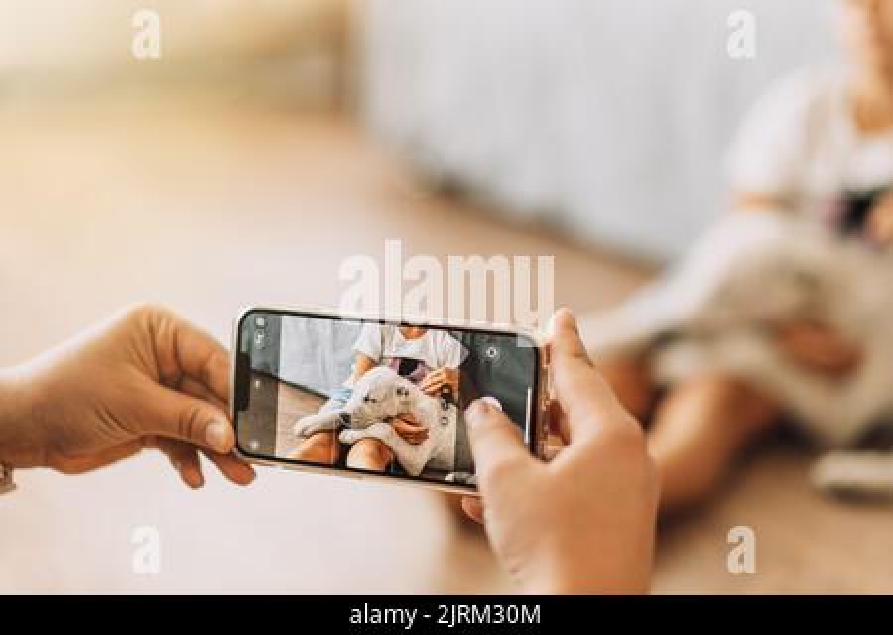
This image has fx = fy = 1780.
What's the grasp width for the smartphone at pixel (378,391)? Answer in a sentence.
=> Edge to edge, the smartphone at pixel (378,391) spans 7.3 centimetres.
Tell me the actual length of the smartphone at pixel (378,391). Answer in a sentence.
=> The true length of the smartphone at pixel (378,391), not its pixel size, is 14.6 centimetres.
